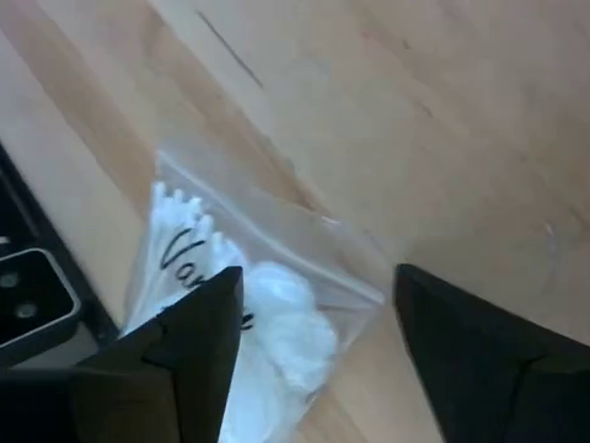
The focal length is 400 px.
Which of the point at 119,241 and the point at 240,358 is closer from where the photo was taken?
the point at 240,358

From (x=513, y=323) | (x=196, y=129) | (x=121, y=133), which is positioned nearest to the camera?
(x=513, y=323)

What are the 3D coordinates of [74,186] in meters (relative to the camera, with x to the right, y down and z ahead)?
(-0.110, -0.017, 0.198)

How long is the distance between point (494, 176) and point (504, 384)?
0.047 meters

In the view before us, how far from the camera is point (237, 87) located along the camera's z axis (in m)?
0.127

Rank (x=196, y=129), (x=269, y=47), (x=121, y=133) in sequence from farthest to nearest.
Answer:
(x=121, y=133)
(x=196, y=129)
(x=269, y=47)

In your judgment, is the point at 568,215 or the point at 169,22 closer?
the point at 568,215

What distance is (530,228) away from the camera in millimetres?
90

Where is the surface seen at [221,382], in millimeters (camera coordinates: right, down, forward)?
(-15, 33, 83)

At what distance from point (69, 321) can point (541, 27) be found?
0.214 meters

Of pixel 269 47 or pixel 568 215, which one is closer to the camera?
pixel 568 215

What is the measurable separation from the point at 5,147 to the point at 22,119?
0.110ft

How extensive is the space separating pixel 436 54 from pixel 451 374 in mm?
70

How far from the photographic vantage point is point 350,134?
10.9cm

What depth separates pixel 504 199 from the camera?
0.301ft

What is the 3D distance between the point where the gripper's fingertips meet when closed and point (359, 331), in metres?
0.020

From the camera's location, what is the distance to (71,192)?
0.201 meters

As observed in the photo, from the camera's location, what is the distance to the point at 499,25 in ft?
0.277

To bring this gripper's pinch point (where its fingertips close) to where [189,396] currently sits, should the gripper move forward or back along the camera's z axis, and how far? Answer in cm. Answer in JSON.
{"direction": "back", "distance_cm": 4.5}

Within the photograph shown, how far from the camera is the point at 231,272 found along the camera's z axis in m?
0.101

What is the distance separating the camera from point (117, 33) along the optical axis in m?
0.154

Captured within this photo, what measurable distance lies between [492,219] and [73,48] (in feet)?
0.588

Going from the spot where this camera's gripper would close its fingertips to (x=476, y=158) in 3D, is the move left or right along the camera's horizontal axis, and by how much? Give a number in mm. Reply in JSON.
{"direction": "right", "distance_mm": 32}

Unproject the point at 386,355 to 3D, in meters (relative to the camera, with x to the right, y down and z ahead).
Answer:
(0.027, 0.039, 0.118)

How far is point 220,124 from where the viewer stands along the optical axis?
0.134m

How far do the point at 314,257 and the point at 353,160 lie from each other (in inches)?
1.28

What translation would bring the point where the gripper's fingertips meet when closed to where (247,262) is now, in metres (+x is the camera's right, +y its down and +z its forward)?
(-0.025, -0.006, 0.018)
